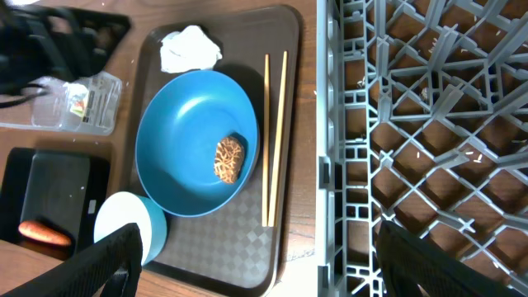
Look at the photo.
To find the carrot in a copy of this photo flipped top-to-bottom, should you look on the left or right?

Left

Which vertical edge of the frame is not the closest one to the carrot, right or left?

Right

